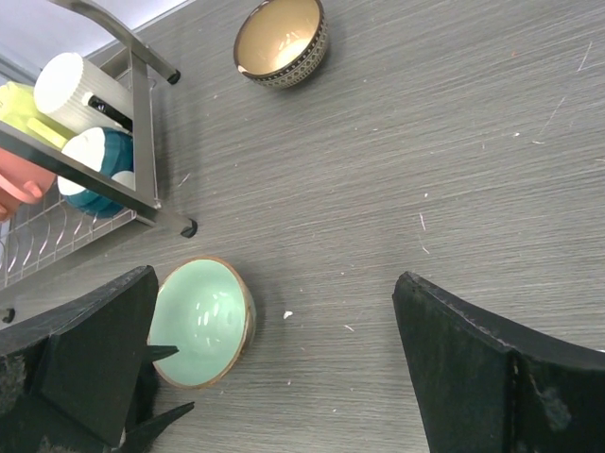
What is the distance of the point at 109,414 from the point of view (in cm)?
10.7

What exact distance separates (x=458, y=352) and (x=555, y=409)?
3.4 centimetres

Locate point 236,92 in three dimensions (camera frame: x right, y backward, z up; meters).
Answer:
(-0.086, -0.531, 0.176)

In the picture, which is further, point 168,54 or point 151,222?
point 168,54

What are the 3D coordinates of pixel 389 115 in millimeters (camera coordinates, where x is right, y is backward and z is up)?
(86, -413, 110)

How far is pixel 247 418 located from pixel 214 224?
0.215 meters

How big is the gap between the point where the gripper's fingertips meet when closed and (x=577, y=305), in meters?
0.252

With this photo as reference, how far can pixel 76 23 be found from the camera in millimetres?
750

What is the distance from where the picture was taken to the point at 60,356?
83 mm

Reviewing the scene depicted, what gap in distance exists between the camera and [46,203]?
64.6 cm

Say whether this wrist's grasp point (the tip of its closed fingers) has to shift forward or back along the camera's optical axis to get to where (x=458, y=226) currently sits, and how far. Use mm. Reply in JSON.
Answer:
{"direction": "forward", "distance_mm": 200}

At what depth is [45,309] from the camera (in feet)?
1.902

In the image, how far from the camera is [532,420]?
0.232 feet

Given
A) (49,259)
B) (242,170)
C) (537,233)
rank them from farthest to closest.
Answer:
(49,259) > (242,170) > (537,233)

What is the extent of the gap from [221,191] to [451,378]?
0.416 meters

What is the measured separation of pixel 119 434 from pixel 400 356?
0.262 meters

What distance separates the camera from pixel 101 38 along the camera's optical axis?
0.772m

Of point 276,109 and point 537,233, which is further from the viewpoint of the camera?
point 276,109

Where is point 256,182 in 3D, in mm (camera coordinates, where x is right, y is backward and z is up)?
(-53, -467, 50)

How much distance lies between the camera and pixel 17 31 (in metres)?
0.757

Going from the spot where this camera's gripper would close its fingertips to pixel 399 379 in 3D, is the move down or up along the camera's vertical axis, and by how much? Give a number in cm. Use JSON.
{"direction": "down", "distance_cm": 10.4}

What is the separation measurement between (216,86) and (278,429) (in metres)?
0.431

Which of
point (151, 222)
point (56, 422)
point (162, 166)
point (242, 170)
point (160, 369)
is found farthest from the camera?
point (162, 166)

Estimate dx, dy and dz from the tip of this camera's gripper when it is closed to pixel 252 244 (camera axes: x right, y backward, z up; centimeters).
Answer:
(-4.4, -29.3, 0.0)

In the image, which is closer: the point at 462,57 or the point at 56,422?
the point at 56,422

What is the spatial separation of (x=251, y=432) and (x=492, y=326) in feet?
1.111

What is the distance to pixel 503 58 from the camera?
0.377 meters
